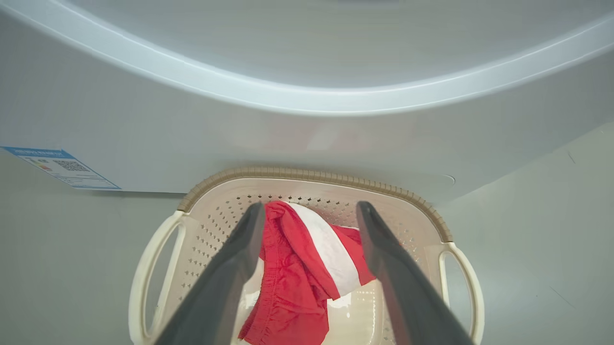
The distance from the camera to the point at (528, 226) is 0.421 meters.
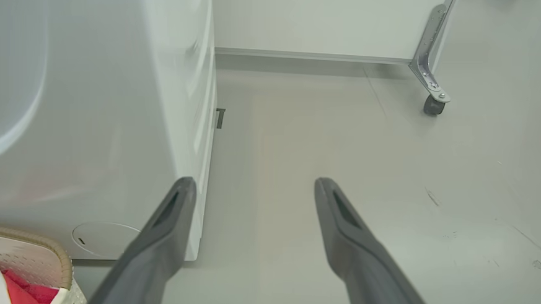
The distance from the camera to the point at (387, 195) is 0.609 meters.
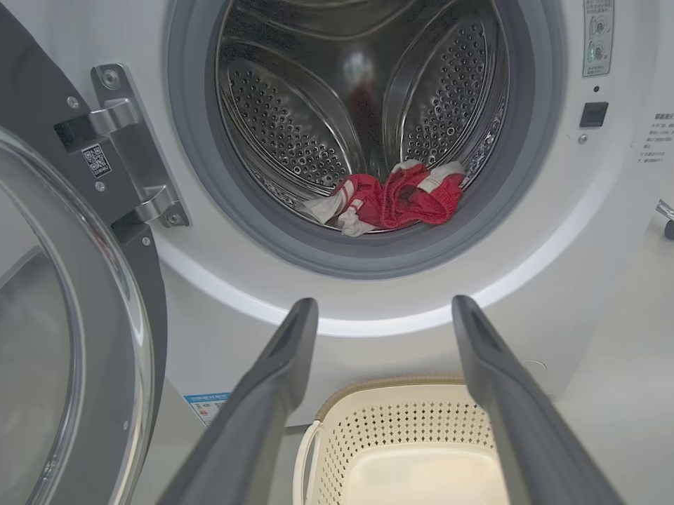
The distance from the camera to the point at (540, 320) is 0.383 meters.
